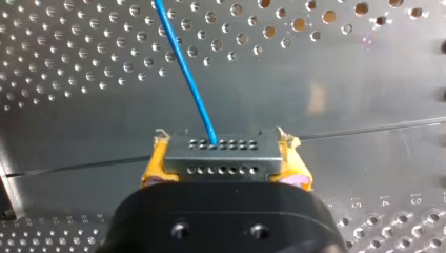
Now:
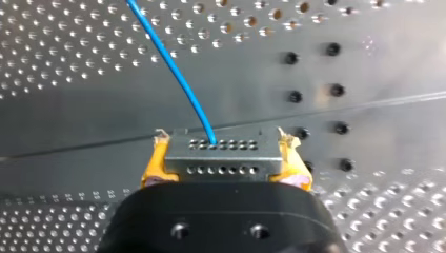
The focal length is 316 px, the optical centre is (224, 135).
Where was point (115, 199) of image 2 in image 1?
hidden
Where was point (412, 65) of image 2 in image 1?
out of view
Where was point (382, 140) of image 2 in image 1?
out of view
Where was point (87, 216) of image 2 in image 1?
hidden
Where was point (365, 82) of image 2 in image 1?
out of view
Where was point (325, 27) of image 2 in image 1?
out of view
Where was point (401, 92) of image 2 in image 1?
out of view
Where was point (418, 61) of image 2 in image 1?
out of view
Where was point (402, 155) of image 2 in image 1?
out of view
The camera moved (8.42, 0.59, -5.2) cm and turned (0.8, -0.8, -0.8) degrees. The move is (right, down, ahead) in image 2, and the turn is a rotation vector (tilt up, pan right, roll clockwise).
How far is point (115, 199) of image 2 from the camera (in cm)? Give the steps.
Match in image 1: hidden, so can't triangulate
Depth by eye ~ 36.0 cm
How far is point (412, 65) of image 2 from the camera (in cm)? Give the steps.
Match in image 1: out of view, so can't triangulate
Depth by eye ~ 23.7 cm
